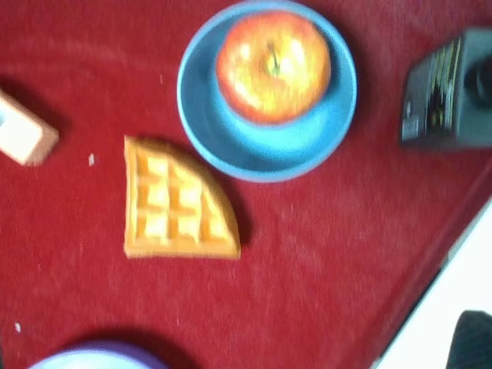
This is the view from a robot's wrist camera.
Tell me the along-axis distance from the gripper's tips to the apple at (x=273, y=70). 238 millimeters
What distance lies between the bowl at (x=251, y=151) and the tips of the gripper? 283 millimeters
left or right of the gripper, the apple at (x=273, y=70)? right
